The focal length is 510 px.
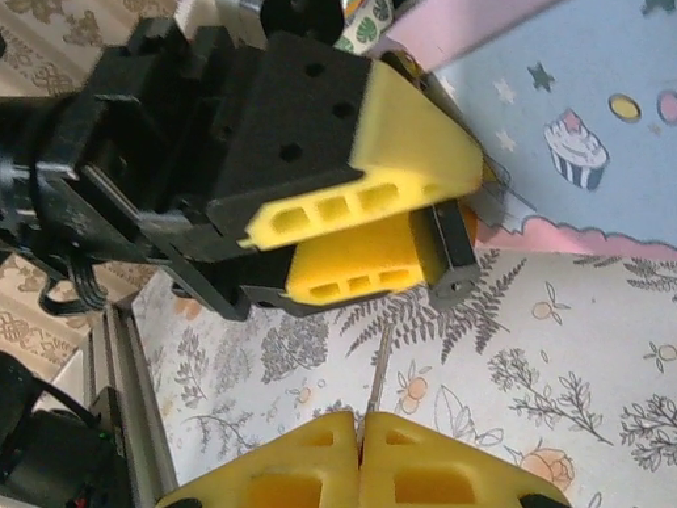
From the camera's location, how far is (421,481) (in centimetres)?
7.3

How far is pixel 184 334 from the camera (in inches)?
18.37

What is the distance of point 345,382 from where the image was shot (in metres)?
0.275

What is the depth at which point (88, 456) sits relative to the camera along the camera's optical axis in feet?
1.297

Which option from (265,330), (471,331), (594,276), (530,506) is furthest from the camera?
(265,330)

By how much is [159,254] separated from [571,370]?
0.495 ft

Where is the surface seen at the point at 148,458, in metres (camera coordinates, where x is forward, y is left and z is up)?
(0.382, 0.140, -0.151)

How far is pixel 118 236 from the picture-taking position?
0.140 meters

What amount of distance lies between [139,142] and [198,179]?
1.8 centimetres

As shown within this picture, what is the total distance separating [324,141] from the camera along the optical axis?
12.4 centimetres

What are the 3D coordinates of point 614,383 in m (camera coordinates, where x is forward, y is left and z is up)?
(0.175, -0.096, -0.045)

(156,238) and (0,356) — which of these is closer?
(156,238)

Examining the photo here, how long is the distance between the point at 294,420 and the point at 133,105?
209 mm

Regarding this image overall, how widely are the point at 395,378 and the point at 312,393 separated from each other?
6.0 centimetres

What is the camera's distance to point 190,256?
0.460 feet

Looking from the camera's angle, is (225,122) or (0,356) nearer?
(225,122)

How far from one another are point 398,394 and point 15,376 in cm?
29.0

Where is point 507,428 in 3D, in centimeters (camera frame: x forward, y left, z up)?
(19.4, -6.4, -6.7)

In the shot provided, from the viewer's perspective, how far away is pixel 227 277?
0.548 feet

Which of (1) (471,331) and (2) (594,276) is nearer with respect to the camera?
(2) (594,276)

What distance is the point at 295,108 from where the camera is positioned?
13.1 centimetres

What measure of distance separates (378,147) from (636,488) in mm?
130

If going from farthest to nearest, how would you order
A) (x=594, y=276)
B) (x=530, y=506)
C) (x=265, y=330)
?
(x=265, y=330) > (x=594, y=276) > (x=530, y=506)
